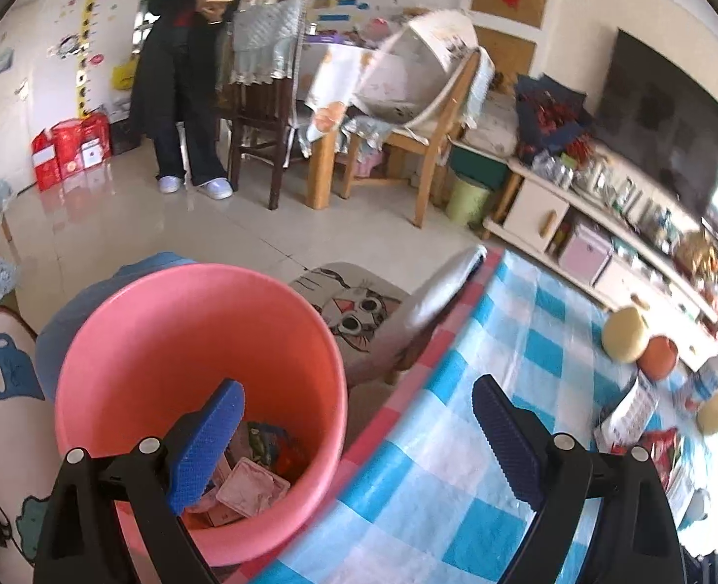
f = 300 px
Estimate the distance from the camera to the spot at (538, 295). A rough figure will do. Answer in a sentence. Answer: Looking through the camera, the spot at (538, 295) is about 39 cm away.
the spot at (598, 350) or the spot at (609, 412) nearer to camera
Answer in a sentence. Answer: Between the spot at (609, 412) and the spot at (598, 350), the nearer to the camera turns out to be the spot at (609, 412).
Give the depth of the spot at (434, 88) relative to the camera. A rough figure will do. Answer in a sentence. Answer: Looking through the camera, the spot at (434, 88) is about 103 cm away.
